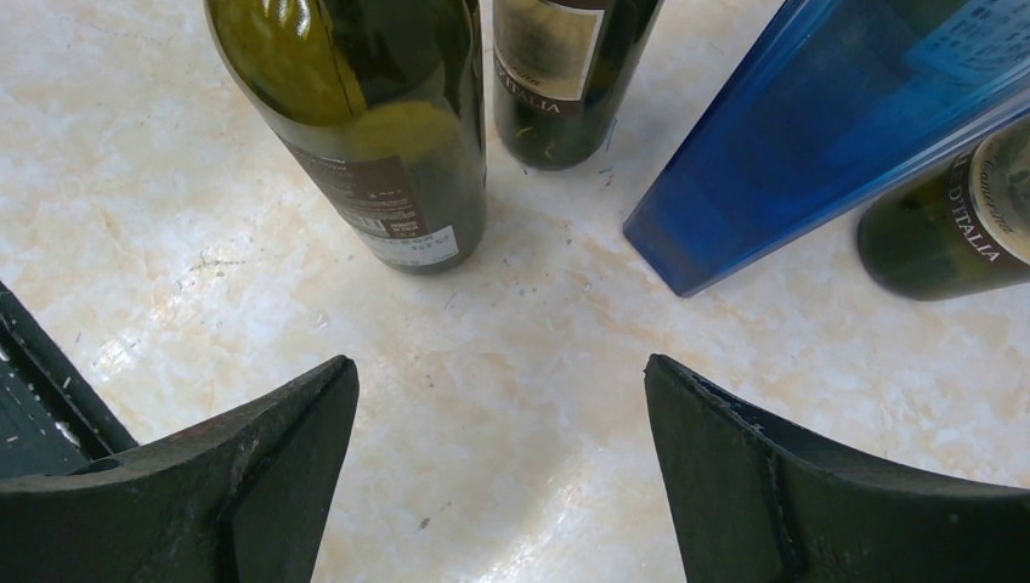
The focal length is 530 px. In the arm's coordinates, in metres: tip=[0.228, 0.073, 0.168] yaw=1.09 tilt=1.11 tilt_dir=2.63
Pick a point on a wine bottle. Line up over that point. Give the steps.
Wine bottle: pixel (945, 230)
Going straight down, the gripper lands at: (490, 396)
Gap right in the image ≈ 0.228 m
Gap up in the image ≈ 0.078 m
Image right, in the arm's axes = (cos(yaw), sin(yaw)) = (cos(1.09), sin(1.09)) = (0.462, 0.887)
Image up, in the arm's axes = (-sin(yaw), cos(yaw)) = (-0.887, 0.462)
Move = gap right * image right + gap up * image up = 0.228 * (0.462, 0.887) + 0.078 * (-0.887, 0.462) = (0.036, 0.238) m
New position = tip + move = (0.228, 0.073) + (0.036, 0.238) = (0.264, 0.311) m
Length of the move = sqrt(0.036^2 + 0.238^2) = 0.241 m
Already lined up (within 0.02 m)? 0.241 >= 0.02, so no
